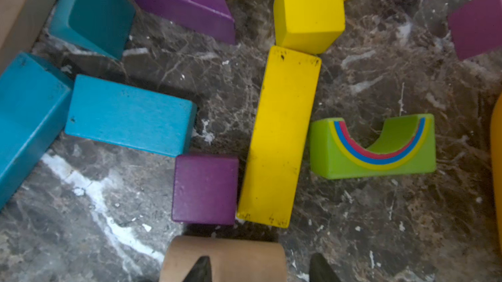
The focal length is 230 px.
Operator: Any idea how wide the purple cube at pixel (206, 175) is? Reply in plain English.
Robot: A gripper closing on the purple cube at pixel (206, 175) needs an opening of about 29 mm.
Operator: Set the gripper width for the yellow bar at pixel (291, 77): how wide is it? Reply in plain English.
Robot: The yellow bar at pixel (291, 77) has a width of 29 mm.
